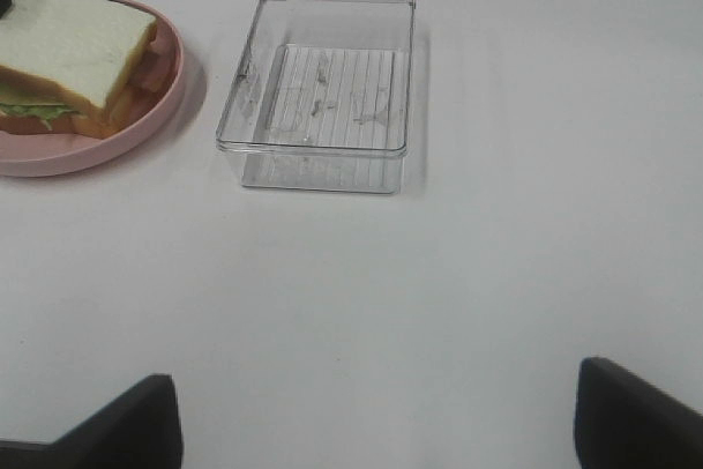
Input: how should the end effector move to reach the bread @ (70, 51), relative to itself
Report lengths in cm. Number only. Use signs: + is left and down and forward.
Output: (22.4, -5.9, 38.2)
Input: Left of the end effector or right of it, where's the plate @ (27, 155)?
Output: left
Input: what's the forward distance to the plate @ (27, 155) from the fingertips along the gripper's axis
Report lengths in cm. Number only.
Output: 34.3
